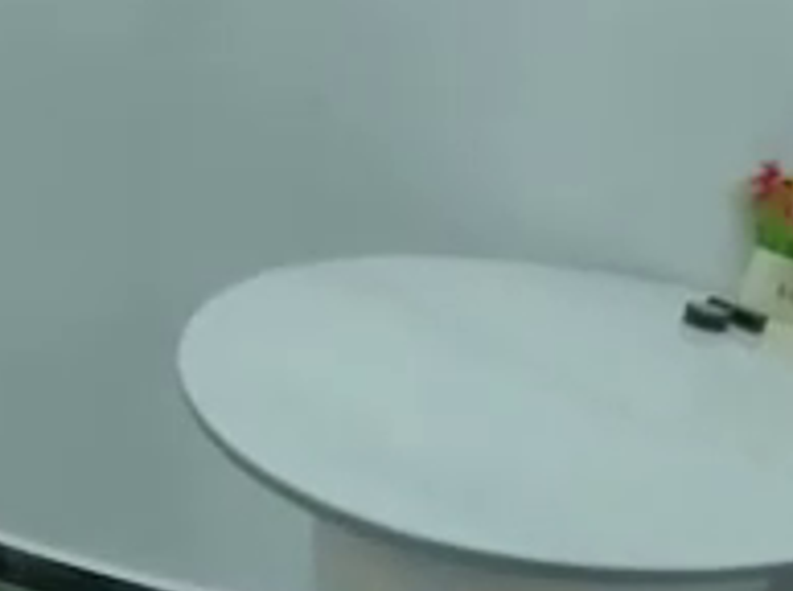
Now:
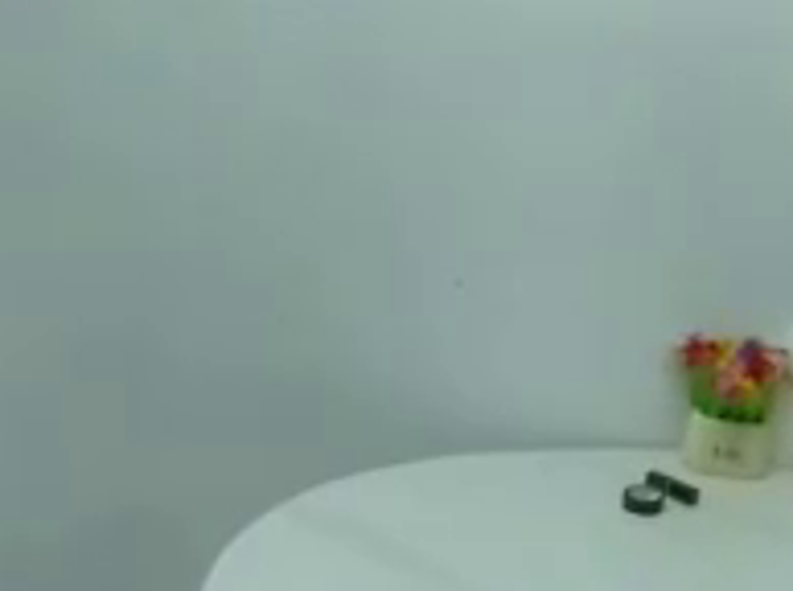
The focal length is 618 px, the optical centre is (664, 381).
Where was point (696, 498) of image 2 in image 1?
[760, 329]
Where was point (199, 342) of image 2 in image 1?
[229, 127]
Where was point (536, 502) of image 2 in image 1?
[590, 305]
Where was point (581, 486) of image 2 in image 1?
[637, 303]
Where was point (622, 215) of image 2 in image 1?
[706, 31]
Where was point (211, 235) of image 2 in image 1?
[257, 12]
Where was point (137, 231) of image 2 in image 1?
[177, 6]
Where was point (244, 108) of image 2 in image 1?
out of view
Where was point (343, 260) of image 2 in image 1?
[398, 46]
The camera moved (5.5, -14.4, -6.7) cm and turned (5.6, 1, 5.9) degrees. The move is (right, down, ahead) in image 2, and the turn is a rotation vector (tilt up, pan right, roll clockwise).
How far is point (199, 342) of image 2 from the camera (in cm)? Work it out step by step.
Match in image 1: (229, 127)
Lens distortion: too large to triangulate
Depth by eye ≈ 74.3 cm
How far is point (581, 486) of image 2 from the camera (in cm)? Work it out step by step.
Match in image 1: (637, 303)
Lens distortion: small
Corrected for the turn = (637, 303) rotated by (-5.6, -1, -5.9) degrees = (622, 367)
Disparity in y = 367 - 486 = -119 px
Pixels from centre = 367 - 381 = -14 px
Depth = (focal length * move down - pixels from centre * move ahead) / disparity = (618 * (-14.4) - (-14) * (-6.7)) / (-119) = (-8899.2 - 93.8) / (-119) = -8993 / (-119) = 75.6 cm
